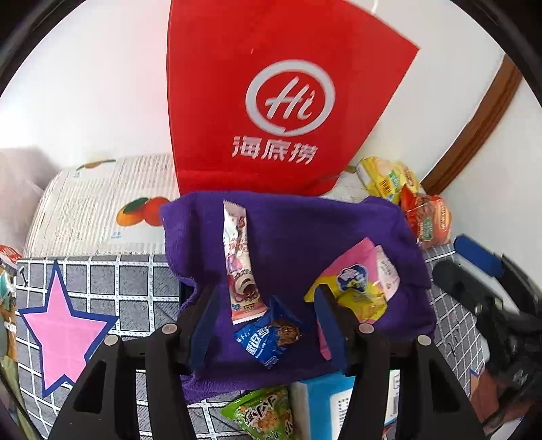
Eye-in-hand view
Query: I'd like the distance from the camera to the small pale pink sachet at pixel 386,271. Give it in inches. Answer in JSON.
Result: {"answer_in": 10.2}
Query: Is the distance from the camera to the pink-and-yellow packet at pixel 352,288 smaller than the distance from the camera to the purple cloth at pixel 298,230? Answer in JSON.
Result: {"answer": true}
Query: Relative to the camera, is the red paper bag at pixel 278,102 farther off than the surface at 377,127? Answer in JSON.
Result: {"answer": false}
Query: nearer the camera? the small blue cookie packet at pixel 264,342 or the blue-white box at pixel 325,403
Answer in JSON.
Result: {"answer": "blue-white box"}
Query: Report the depth value at the long white-and-pink stick pack at pixel 237,261. Give it in inches. Answer in JSON.
Result: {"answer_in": 8.2}
Query: Find the depth of the surface at 382,152. Give it in inches. Answer in JSON.
Result: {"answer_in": 15.9}
